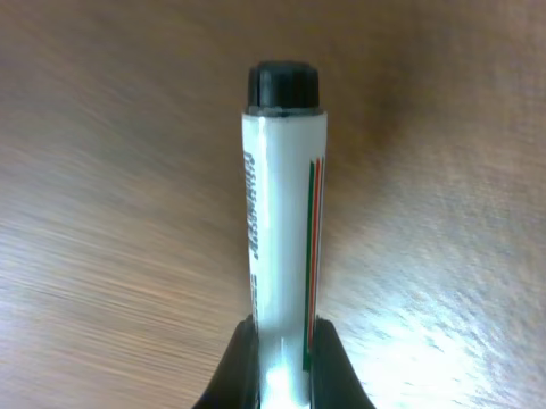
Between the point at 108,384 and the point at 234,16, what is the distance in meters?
0.133

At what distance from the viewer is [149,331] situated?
128 millimetres

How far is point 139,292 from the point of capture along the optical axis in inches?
4.88

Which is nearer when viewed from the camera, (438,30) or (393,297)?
(438,30)

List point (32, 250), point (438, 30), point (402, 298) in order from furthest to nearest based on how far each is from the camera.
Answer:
point (32, 250)
point (402, 298)
point (438, 30)

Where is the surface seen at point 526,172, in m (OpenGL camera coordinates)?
(0.065, 0.008, -0.091)

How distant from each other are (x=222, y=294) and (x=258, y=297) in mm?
41

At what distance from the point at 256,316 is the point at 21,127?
0.307ft

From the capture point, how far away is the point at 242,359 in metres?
0.071

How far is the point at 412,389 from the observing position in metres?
0.115

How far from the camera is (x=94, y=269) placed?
125 mm

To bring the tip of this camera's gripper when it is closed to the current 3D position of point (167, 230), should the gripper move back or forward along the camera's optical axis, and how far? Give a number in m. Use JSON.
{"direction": "forward", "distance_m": 0.021}

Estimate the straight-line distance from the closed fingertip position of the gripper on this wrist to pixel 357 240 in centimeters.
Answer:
3.3

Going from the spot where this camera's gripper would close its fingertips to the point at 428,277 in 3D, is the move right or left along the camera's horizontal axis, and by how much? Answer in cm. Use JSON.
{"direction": "right", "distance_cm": 4.1}

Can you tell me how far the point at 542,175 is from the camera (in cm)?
9.1

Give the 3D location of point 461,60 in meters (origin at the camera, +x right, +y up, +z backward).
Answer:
(0.046, 0.035, -0.087)

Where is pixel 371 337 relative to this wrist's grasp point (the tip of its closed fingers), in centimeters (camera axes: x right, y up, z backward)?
(2.7, -0.7, -1.8)

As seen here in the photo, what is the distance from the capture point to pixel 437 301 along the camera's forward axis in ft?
0.346

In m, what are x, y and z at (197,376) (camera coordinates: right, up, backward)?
(-0.026, -0.060, -0.130)

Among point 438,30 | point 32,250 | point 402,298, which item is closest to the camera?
point 438,30

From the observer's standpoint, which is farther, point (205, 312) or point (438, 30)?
point (205, 312)

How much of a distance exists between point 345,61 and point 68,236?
10.2 cm

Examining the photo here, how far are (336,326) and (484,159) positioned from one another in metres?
0.064

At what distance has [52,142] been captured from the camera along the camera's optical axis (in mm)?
114

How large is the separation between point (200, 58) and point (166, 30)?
0.038ft

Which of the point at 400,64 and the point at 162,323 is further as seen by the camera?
the point at 162,323

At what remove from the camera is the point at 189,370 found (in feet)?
0.425
